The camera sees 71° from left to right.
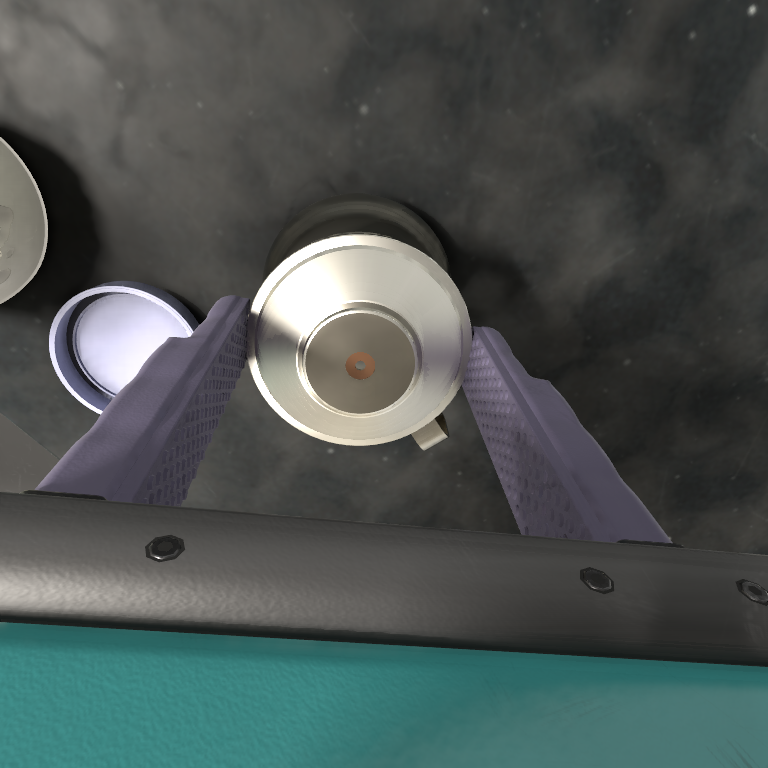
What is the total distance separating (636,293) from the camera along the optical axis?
11.53 inches

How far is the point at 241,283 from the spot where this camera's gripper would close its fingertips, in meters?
0.103

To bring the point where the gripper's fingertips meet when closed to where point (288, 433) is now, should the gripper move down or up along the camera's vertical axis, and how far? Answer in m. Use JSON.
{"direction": "down", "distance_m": 0.046}

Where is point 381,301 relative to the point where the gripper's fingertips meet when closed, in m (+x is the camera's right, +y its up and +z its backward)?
(0.008, 0.011, 0.026)

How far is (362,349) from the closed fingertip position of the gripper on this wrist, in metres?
0.024

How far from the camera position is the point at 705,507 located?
36.0 centimetres

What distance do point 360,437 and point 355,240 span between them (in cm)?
7.6

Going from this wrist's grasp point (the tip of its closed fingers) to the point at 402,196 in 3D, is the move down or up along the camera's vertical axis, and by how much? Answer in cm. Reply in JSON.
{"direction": "up", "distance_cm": 7.6}

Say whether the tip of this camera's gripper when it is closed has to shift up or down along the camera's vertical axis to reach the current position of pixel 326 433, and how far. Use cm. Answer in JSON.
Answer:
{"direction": "down", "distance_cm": 3.6}

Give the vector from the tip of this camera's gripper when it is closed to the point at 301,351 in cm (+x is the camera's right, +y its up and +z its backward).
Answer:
(-1.9, -0.5, 2.1)

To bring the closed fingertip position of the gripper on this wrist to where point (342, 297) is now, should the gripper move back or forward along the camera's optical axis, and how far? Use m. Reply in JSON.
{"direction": "back", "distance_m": 0.027}

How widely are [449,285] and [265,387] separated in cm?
7.8

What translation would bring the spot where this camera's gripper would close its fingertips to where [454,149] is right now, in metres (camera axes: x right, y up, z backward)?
(0.043, 0.095, -0.050)

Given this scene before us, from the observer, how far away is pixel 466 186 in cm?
26.5

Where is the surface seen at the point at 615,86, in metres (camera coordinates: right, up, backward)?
(0.107, 0.137, -0.249)

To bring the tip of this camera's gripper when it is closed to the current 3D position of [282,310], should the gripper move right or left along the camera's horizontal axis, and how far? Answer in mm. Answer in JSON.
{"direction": "left", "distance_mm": 26}

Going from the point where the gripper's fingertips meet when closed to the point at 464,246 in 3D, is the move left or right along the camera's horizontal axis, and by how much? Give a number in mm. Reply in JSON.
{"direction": "right", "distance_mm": 51}

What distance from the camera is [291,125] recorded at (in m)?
0.249

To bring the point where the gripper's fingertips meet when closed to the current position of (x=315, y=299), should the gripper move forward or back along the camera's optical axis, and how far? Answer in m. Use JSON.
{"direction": "back", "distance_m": 0.025}

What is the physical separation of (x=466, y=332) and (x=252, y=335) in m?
0.078
